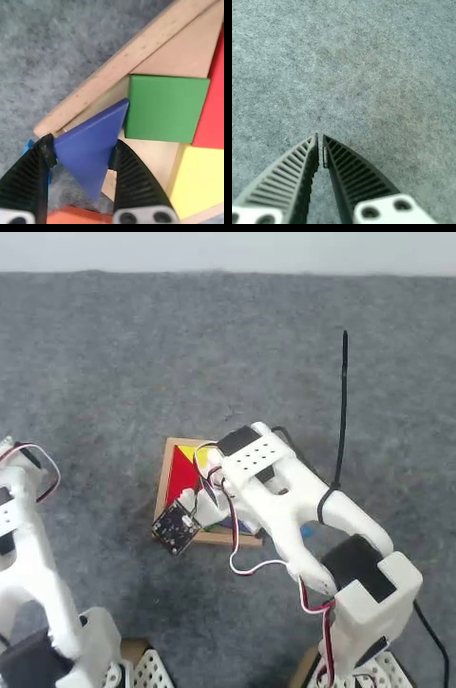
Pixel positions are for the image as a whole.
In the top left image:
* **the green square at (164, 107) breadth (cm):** 3.7
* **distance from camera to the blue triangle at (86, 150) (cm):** 11.5
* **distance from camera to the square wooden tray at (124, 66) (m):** 0.101
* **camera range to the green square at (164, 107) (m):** 0.109
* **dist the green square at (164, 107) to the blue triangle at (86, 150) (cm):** 4.7
